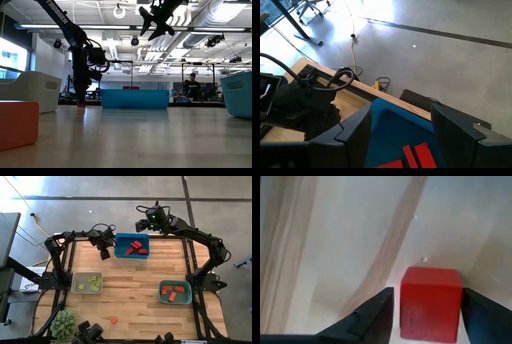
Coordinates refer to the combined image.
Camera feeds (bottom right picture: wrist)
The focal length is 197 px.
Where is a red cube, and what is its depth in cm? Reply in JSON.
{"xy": [430, 303], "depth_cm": 9.2}
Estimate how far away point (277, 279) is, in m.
0.131
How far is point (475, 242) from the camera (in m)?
0.109
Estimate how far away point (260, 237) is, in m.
0.125
